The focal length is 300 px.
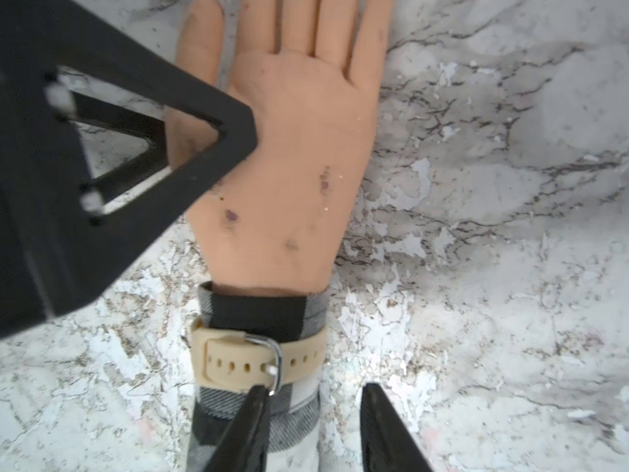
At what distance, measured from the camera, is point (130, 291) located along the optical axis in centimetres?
17.3

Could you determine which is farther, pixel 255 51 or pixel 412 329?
pixel 412 329

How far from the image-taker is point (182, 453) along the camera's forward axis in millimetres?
182

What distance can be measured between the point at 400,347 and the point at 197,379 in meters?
0.100

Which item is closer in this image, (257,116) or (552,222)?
(257,116)

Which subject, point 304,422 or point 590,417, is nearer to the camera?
point 304,422

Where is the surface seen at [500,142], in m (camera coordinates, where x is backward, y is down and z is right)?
(-0.145, -0.041, 0.088)

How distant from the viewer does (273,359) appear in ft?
0.361

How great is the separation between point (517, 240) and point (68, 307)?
0.568ft

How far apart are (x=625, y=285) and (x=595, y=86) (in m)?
0.086

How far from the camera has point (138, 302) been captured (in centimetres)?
17.3

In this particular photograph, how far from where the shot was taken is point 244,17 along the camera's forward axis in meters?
0.128

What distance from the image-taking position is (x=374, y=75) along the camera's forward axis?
4.90 inches

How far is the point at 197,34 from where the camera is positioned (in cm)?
11.8

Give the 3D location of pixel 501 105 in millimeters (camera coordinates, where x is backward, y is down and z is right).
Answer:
(-144, -57, 87)

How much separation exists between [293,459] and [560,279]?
0.143m

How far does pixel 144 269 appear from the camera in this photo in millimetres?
171

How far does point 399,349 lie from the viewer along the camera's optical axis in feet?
0.527

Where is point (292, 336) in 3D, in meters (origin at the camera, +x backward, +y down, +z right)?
(-0.115, 0.035, -0.008)

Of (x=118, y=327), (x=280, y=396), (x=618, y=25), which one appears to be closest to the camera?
(x=280, y=396)

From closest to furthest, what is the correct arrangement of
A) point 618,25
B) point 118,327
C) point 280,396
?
point 280,396 → point 618,25 → point 118,327

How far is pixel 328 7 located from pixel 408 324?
0.142 m

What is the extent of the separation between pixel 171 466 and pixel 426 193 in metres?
0.210
